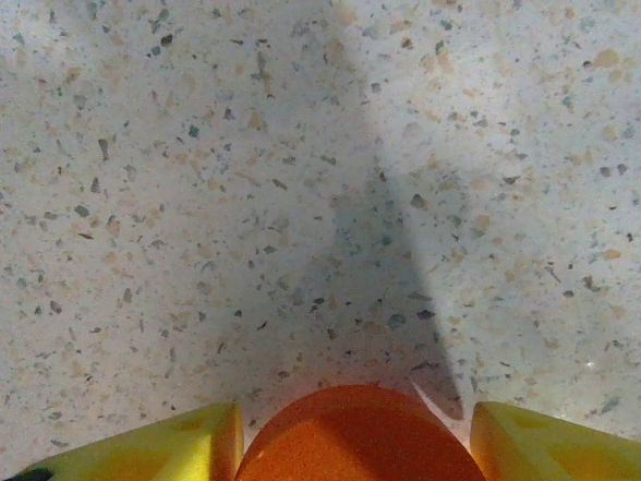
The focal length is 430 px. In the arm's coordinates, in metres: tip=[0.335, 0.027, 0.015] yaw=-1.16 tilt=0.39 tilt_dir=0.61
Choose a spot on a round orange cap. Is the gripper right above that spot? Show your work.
Round orange cap: at (359, 448)
Where the gripper would land: (356, 424)
Offset right in the image ≈ 0.003 m
Offset up in the image ≈ 0.003 m
Image right, in the arm's axes = (cos(yaw), sin(yaw)) = (cos(-1.16), sin(-1.16)) = (0.399, -0.917)
Image up, in the arm's axes = (-sin(yaw), cos(yaw)) = (0.917, 0.399)
Move = offset right × image right + offset up × image up = 0.003 × (0.399, -0.917) + 0.003 × (0.917, 0.399) = (0.004, -0.002) m
New position = tip + move = (0.335, 0.027) + (0.004, -0.002) = (0.339, 0.025) m
Distance to move = √(0.004² + (-0.002)²) = 0.004 m
Lined up (within 0.02 m)? 0.004 < 0.02, so yes
